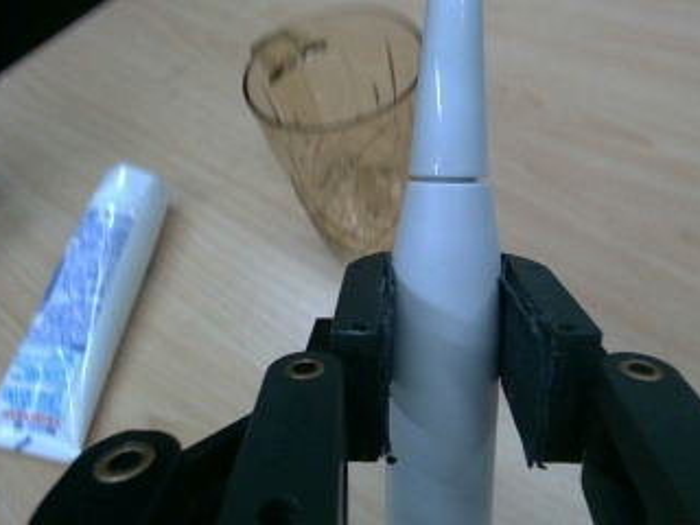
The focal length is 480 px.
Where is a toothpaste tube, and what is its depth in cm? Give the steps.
Pixel: (36, 418)
Endpoints: (23, 451), (157, 180)
Apparent size = √((157 - 23)² + (451 - 180)²) = 302 px
Real size ≈ 15.1 cm
Depth = focal length · real size / apparent size = 480 · 15.1 / 302 = 24.0 cm
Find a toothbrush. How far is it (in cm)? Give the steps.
Pixel: (445, 250)
Endpoints: (392, 261), (499, 263)
Apparent size = √((499 - 392)² + (263 - 261)²) = 107 px
Real size ≈ 2.1 cm
Depth = focal length · real size / apparent size = 480 · 2.1 / 107 = 9.4 cm
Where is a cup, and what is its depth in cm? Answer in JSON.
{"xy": [333, 66], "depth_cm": 23.6}
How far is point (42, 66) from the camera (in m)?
0.408
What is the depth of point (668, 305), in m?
0.228
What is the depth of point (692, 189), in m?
0.259
